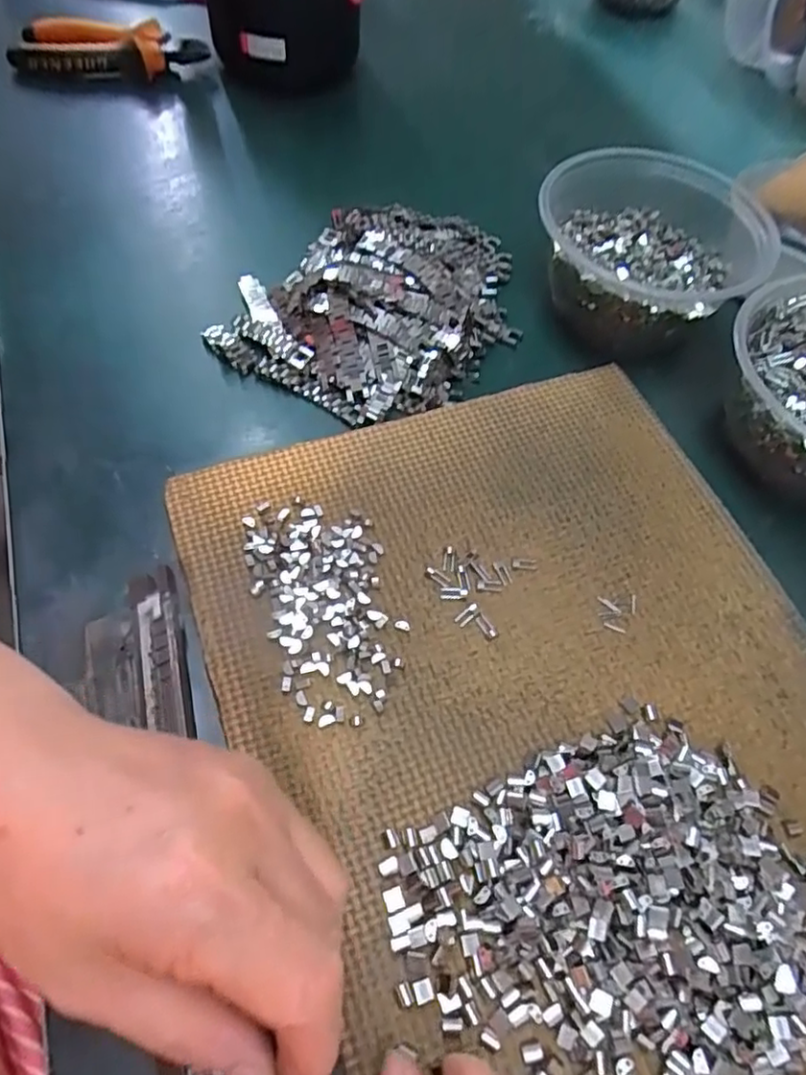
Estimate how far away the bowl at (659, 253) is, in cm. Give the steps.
Edge pixels: (550, 250), (781, 250)
True size ≈ 14.2 cm
Size in pixels = 781 − 550 = 231 px
Focal length ≈ 650 px
Distance = focal length × true size / size in pixels = 650 × 14.2 / 231 = 40.0 cm
